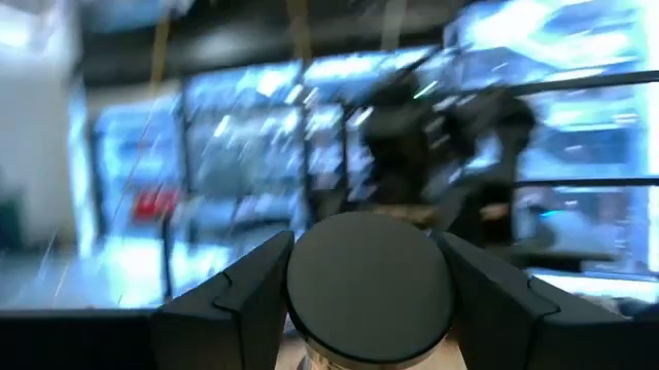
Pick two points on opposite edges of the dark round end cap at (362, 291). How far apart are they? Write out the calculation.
Real size ≈ 4.4 cm
Endpoints: (287, 291), (453, 291)
Size in the image = 453 - 287 = 166 px
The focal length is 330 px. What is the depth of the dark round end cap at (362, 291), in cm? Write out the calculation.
Distance = focal length * real size / size in the image = 330 * 4.4 / 166 = 8.7 cm
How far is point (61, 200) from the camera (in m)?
4.10
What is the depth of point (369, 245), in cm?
9.7
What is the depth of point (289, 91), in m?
3.29
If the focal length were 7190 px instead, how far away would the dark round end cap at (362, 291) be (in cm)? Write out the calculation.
Distance = focal length * real size / size in the image = 7190 * 4.4 / 166 = 190.6 cm
